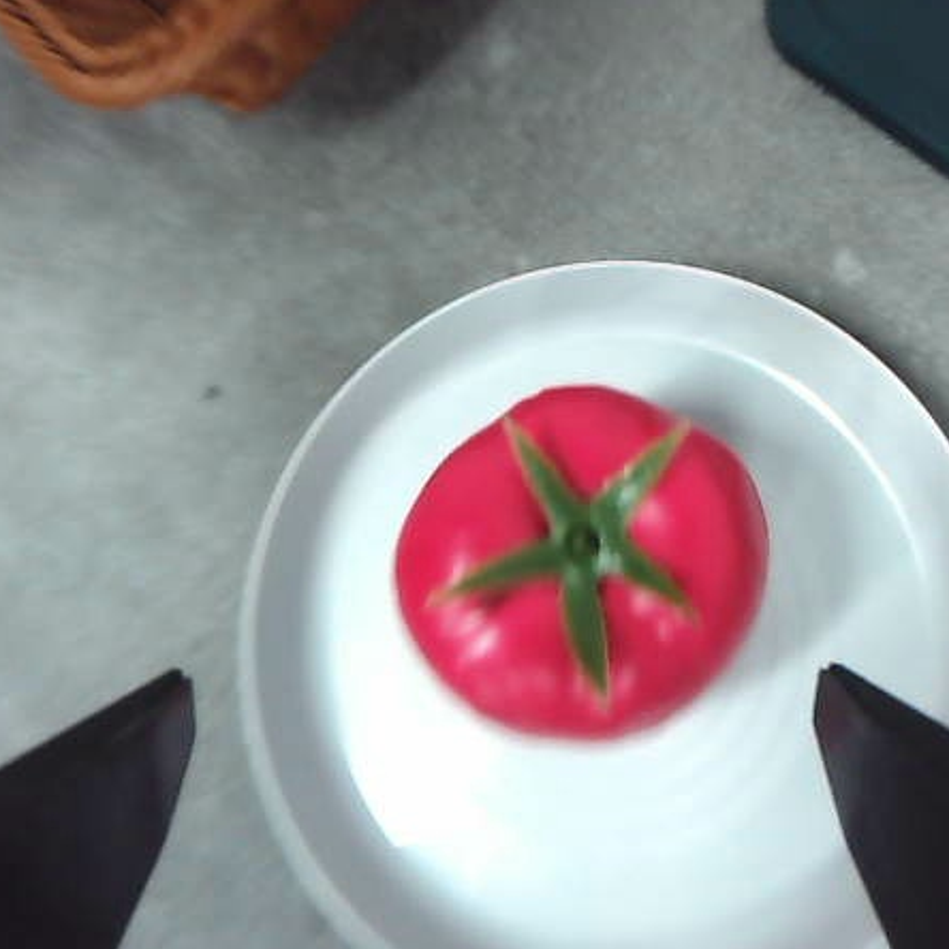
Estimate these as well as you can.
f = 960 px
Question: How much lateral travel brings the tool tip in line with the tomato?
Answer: 1.5 cm right

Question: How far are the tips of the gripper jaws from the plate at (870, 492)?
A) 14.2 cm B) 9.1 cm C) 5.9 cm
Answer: A) 14.2 cm

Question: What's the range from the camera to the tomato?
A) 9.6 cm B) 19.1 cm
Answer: B) 19.1 cm

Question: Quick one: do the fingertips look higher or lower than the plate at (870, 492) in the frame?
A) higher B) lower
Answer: B) lower

